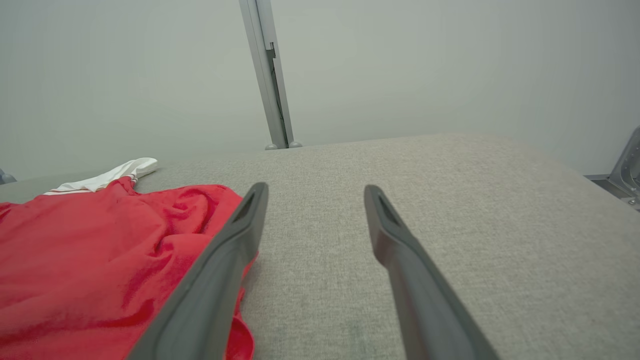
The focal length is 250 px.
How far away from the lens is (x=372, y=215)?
0.094m

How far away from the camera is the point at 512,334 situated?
0.142 metres

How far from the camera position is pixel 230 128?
2.211 ft

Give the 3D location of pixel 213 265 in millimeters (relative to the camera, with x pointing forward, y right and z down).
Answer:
(66, -29, 24)

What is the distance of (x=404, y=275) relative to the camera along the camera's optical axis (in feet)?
0.227

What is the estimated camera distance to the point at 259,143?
69.7 cm

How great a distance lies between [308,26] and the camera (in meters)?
0.542

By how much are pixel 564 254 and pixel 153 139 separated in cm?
85.9

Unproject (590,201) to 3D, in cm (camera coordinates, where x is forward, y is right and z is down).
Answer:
(22.8, 26.8, 2.4)

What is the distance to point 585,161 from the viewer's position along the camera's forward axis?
0.686m

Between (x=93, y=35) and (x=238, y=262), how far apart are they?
791 mm

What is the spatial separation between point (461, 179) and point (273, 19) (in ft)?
1.675

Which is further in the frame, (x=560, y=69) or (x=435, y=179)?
(x=560, y=69)

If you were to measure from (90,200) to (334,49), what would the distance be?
53.2 centimetres

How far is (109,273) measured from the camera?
0.160m

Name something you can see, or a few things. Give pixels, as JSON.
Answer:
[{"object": "garment", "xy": [100, 259]}]

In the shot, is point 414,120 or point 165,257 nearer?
point 165,257

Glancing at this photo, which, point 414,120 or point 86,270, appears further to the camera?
point 414,120
